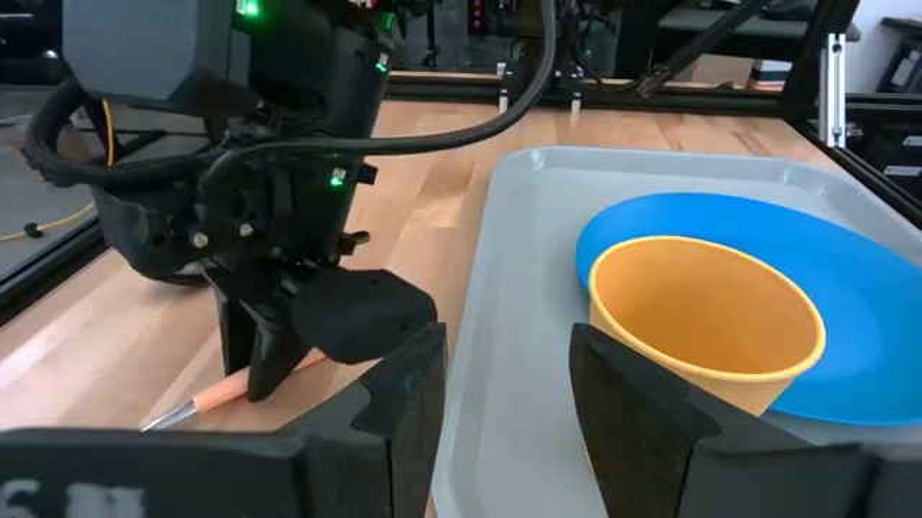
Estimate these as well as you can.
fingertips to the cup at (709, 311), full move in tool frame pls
Right: 0.098 m / down: 0.035 m / forward: 0.091 m.
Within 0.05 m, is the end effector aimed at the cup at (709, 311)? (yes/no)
No.
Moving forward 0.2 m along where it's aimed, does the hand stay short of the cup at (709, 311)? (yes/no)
No.
